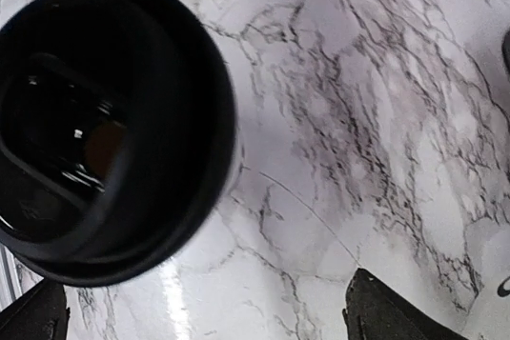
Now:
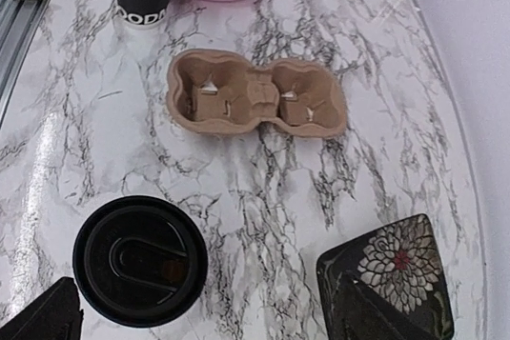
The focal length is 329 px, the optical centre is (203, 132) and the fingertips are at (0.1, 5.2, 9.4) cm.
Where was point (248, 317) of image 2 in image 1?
[423, 189]
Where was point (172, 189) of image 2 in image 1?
[224, 18]
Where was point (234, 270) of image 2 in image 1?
[376, 110]
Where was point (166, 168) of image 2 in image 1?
out of view
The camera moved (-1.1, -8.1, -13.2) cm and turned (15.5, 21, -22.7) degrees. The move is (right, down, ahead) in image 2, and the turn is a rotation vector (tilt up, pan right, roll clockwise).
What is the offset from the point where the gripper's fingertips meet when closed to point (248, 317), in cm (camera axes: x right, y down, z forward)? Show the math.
Match in image 1: (423, 189)
Lens distortion: too large to triangulate
Depth by eye ≈ 29.4 cm
Right of the camera ≈ 4.5 cm
Down from the camera ≈ 18.7 cm
From the fingertips = (right, down, depth) − fingertips = (4.5, 18.7, 29.4) − (0.1, 5.2, 9.4) = (4.4, 13.5, 20.0) cm
If I closed now, would that point be between the fingertips? no
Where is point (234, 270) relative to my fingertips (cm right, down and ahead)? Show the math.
Match in image 1: (376, 110)
Lens distortion: too large to triangulate
Depth by eye ≈ 31.2 cm
Right of the camera ≈ 3.1 cm
Down from the camera ≈ 14.0 cm
From the fingertips = (right, down, depth) − fingertips = (3.1, 14.0, 31.2) − (0.1, 5.2, 9.4) = (3.0, 8.8, 21.8) cm
If I closed now, would that point be between the fingertips? no
